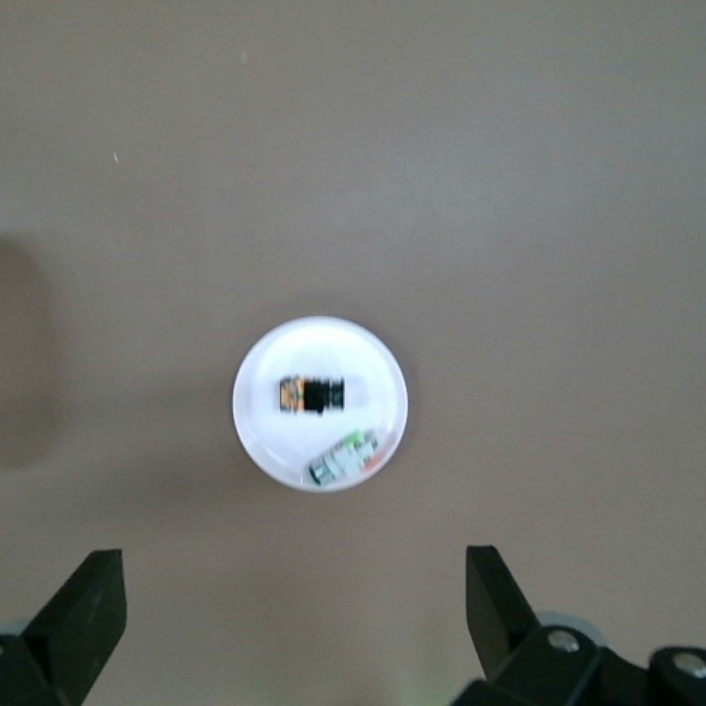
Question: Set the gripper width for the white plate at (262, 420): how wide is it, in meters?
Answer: 0.188 meters

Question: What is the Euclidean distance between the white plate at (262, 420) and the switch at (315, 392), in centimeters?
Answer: 6.8 centimeters

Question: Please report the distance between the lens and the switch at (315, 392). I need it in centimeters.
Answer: 62.0 centimeters

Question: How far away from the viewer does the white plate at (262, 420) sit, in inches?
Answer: 25.0 inches

